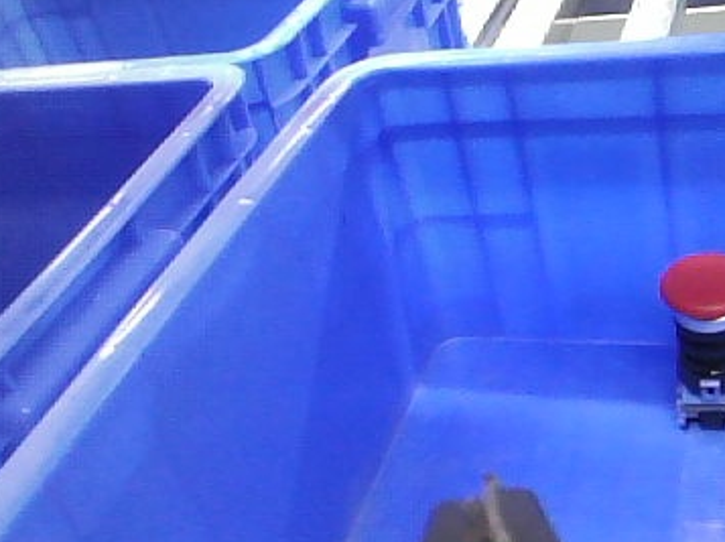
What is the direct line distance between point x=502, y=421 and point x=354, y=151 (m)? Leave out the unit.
0.15
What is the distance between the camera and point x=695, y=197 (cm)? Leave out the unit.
44
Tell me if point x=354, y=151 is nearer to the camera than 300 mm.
No.
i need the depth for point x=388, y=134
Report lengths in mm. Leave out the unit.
473
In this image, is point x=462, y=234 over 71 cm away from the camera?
No.
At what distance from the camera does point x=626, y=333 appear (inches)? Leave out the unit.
20
